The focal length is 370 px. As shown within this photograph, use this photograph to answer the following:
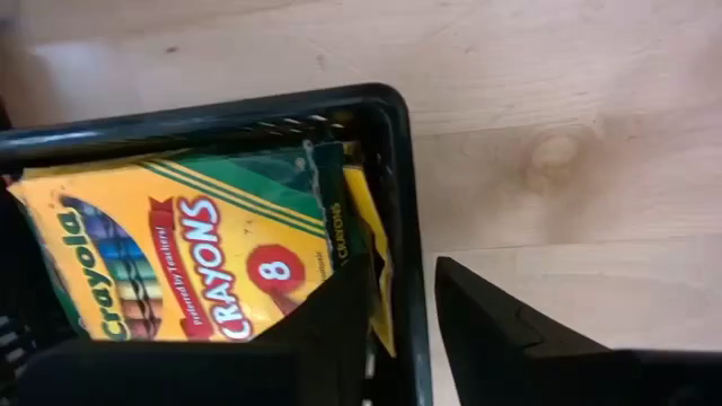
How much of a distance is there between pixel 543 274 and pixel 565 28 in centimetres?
9.9

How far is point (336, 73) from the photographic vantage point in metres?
0.135

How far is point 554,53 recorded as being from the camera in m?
0.130

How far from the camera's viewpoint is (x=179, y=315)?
0.398 feet

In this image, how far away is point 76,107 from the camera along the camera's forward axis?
0.467 ft

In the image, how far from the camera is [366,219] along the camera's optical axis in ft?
0.333

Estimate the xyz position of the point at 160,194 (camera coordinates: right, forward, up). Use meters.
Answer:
(-0.057, 0.102, 0.004)

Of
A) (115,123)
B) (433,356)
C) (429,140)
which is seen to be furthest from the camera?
(433,356)

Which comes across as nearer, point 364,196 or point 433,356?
point 364,196

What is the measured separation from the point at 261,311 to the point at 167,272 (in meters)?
0.032

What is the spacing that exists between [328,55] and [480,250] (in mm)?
100

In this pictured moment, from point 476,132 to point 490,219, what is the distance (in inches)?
1.47

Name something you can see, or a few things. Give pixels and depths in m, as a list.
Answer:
- crayon box (193, 254): 0.111 m

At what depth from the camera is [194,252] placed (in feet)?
0.362

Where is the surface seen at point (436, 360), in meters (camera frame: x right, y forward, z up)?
(0.035, 0.179, -0.074)

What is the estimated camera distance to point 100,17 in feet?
0.429

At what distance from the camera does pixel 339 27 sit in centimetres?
12.9

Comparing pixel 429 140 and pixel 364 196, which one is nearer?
pixel 364 196
